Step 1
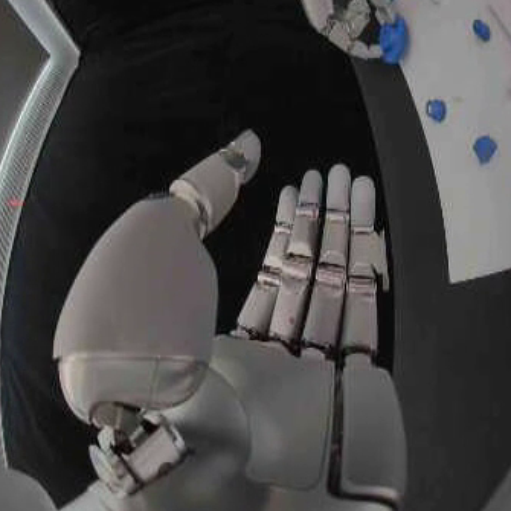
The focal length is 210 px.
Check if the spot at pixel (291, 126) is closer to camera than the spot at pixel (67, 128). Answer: yep
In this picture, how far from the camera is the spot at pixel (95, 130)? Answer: 78.1 cm
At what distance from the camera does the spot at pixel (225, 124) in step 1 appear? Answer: 70.1 cm
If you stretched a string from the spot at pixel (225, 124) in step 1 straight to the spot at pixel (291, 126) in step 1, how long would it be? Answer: 24.7 cm
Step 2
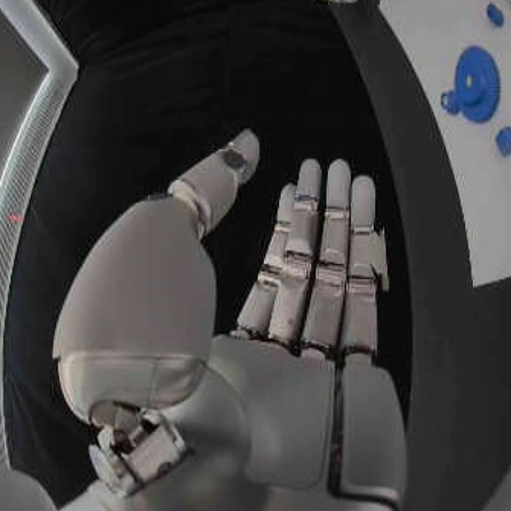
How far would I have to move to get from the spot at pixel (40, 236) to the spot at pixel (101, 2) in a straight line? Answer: 132.5 cm
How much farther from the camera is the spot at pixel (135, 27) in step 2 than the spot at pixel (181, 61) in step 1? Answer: 13.1 cm
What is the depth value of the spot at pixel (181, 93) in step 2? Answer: 76.9 cm
